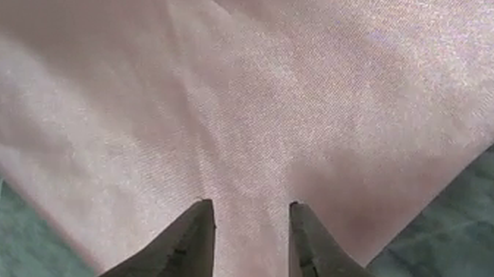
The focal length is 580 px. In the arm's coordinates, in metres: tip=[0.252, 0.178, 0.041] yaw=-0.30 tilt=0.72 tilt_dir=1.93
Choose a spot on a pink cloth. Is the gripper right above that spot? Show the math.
Pink cloth: at (252, 3)
Going straight down, the gripper lands at: (292, 185)
Offset right in the picture: about -0.013 m
Offset up in the picture: about 0.052 m
Picture right, in the arm's axes = (cos(yaw), sin(yaw)) = (cos(-0.30), sin(-0.30)) = (0.955, -0.296)
Picture up, in the arm's axes = (-sin(yaw), cos(yaw)) = (0.296, 0.955)
Move = offset right * picture right + offset up * picture up = -0.013 * (0.955, -0.296) + 0.052 * (0.296, 0.955) = (0.003, 0.054) m
Target = tip + move = (0.252, 0.178) + (0.003, 0.054) = (0.255, 0.232) m
Length of the move = sqrt(0.003^2 + 0.054^2) = 0.054 m
Lined up (within 0.02 m)? 0.054 >= 0.02, so no
